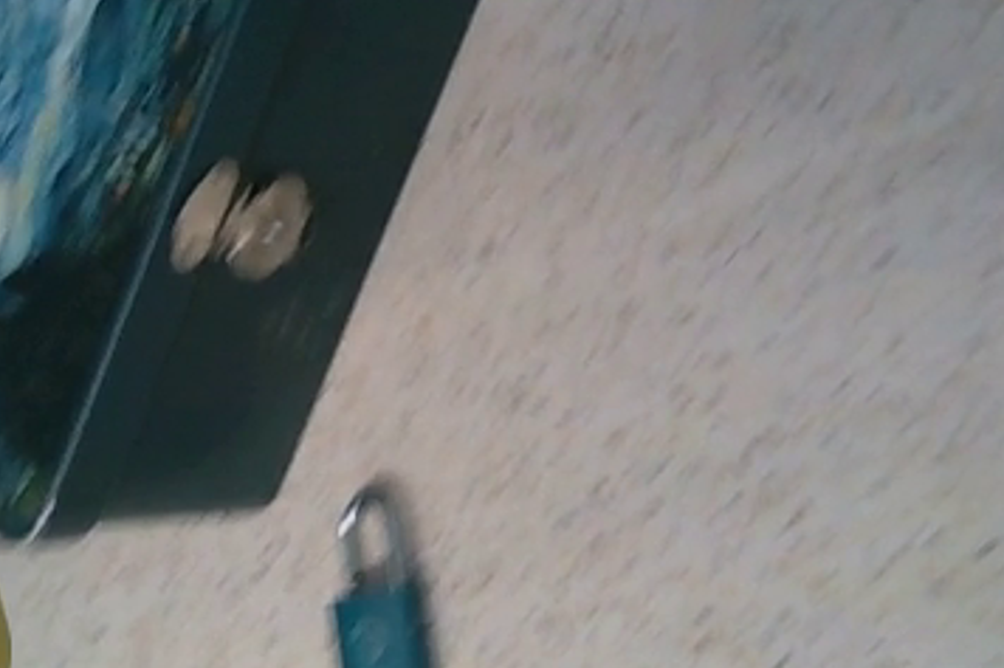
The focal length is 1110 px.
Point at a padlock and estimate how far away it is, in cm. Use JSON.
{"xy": [382, 632], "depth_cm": 26.8}
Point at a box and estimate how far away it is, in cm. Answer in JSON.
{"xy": [176, 49], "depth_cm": 24.0}
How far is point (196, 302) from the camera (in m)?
0.249
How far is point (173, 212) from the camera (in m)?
0.235
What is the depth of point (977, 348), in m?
0.215
